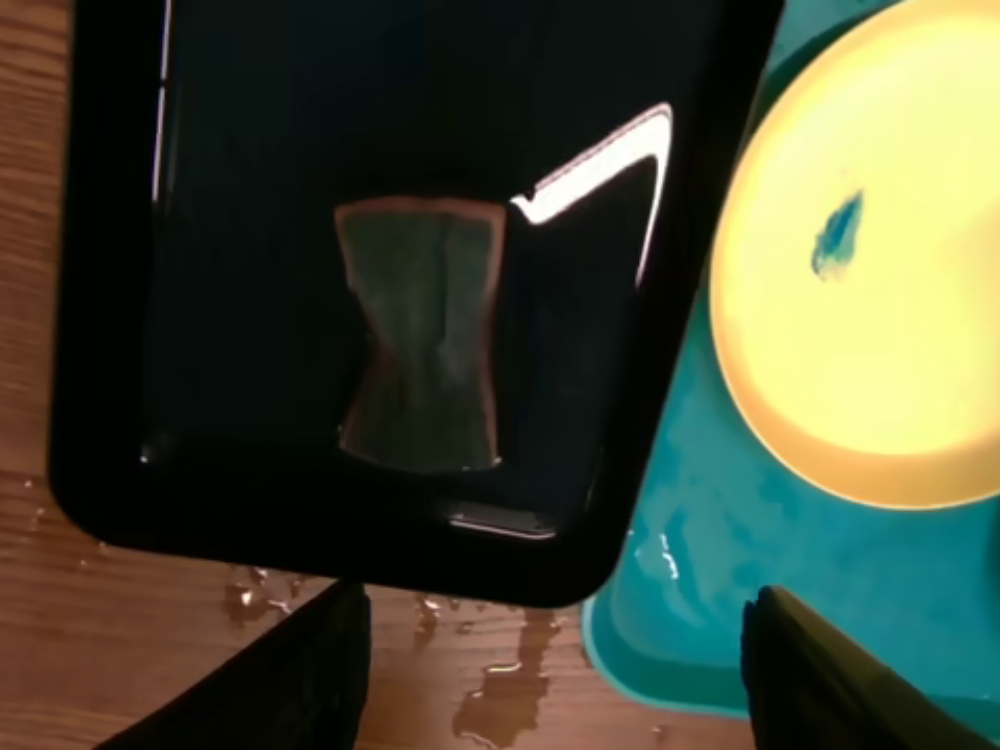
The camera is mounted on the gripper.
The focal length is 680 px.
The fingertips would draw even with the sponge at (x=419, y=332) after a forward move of 135 mm.
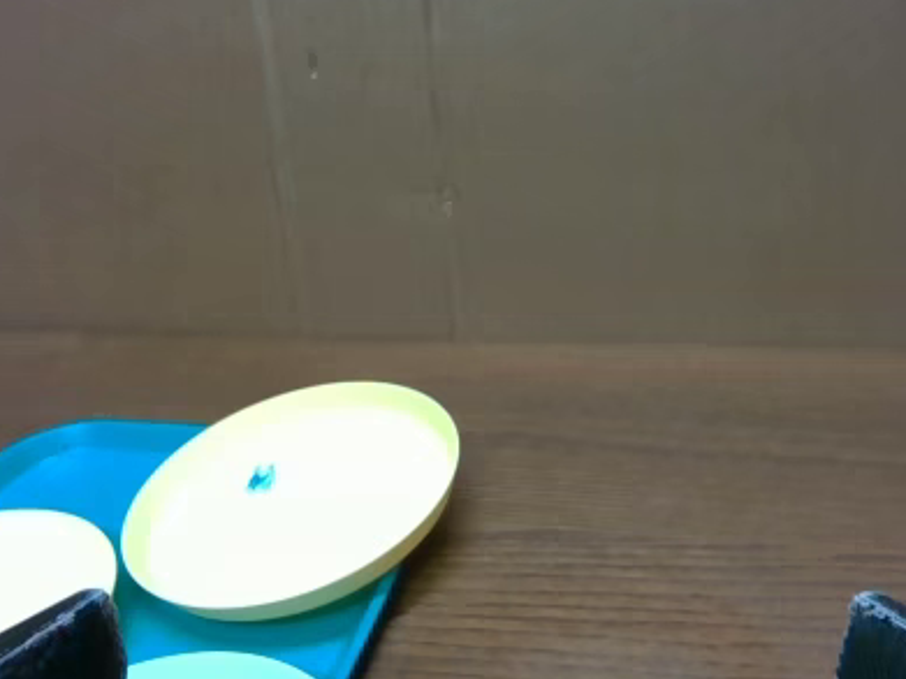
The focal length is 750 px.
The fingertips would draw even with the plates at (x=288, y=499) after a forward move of 286 mm.
